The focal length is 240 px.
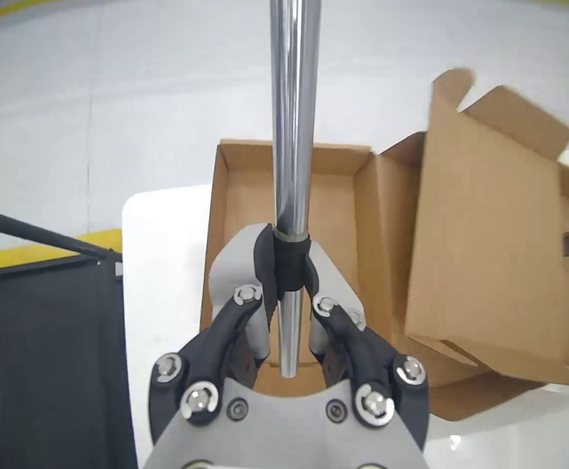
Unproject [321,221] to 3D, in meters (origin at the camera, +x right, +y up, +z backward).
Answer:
(0.056, 0.020, -0.367)

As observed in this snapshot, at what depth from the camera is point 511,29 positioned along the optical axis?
53.23 inches

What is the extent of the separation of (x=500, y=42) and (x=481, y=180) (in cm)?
175.4

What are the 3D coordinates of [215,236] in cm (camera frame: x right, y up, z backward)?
(-9.1, -0.3, -30.8)

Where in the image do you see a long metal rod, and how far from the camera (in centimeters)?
(292, 130), 9.1 centimeters

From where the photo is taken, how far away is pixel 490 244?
296 mm

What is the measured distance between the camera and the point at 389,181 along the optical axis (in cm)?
32.3

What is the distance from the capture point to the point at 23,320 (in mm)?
473

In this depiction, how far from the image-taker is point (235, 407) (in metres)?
0.063

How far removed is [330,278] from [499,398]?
0.340 meters

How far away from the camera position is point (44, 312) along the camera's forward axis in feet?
1.578

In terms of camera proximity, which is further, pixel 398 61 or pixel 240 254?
pixel 398 61

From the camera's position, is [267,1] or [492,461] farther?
[267,1]

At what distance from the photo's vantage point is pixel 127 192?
38.07 inches

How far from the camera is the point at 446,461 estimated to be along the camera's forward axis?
1.006 ft

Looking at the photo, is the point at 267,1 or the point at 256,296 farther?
the point at 267,1

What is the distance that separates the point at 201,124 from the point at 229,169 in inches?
33.48

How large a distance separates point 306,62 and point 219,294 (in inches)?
3.60
